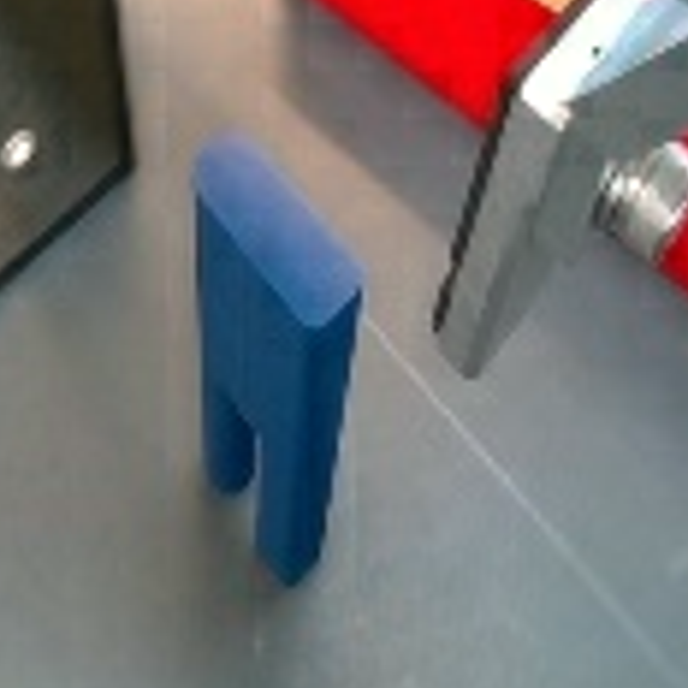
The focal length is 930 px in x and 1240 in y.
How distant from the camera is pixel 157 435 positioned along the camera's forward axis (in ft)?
0.883

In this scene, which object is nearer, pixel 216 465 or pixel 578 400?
pixel 216 465

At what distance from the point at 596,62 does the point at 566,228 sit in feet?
0.054

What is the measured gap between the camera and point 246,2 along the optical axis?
13.40 inches

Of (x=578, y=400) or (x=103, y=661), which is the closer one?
(x=103, y=661)

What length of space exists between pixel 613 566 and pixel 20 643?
161 millimetres

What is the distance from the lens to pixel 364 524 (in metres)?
0.266

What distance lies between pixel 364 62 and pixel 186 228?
0.271ft

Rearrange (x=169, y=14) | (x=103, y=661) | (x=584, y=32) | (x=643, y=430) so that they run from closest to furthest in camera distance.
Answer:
(x=584, y=32) → (x=103, y=661) → (x=643, y=430) → (x=169, y=14)

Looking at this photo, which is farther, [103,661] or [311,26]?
[311,26]

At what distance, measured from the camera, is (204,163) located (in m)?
0.184

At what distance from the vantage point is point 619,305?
0.992ft

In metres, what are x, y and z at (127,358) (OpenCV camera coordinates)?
(-0.066, 0.003, 0.278)

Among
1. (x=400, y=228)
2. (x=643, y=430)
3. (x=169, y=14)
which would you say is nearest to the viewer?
(x=643, y=430)

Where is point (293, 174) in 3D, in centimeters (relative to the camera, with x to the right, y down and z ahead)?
(-1.7, -4.3, 31.1)

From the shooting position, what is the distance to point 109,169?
29.7cm

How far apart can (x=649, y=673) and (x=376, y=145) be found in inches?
5.73

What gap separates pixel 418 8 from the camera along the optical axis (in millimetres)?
314

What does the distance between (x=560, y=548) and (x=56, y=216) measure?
16.7 centimetres

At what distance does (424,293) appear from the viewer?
297 millimetres

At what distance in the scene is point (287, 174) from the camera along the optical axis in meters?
0.311

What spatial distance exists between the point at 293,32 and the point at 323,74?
1.8cm

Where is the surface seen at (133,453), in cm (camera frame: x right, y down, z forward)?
(-6.1, 2.4, 26.6)
